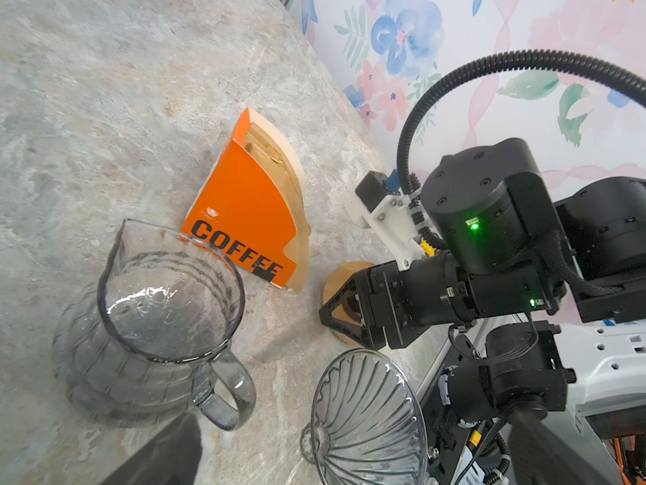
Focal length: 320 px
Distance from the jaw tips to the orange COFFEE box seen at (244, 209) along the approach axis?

0.205 metres or so.

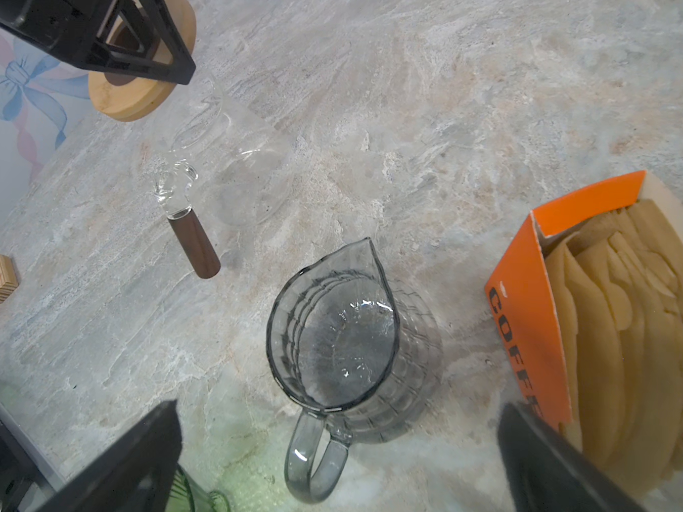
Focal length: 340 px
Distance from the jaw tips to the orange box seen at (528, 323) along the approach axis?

0.076 metres or so.

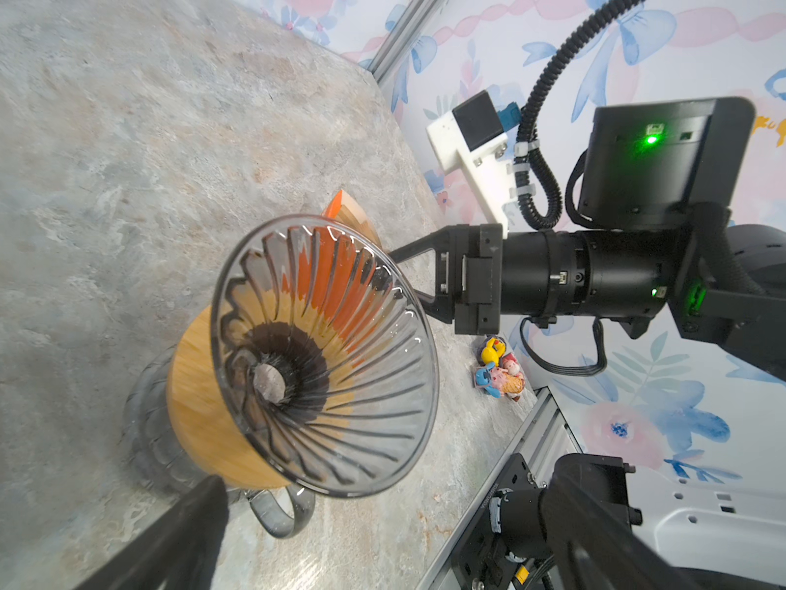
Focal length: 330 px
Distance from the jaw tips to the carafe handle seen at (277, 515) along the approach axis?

0.076 metres or so.

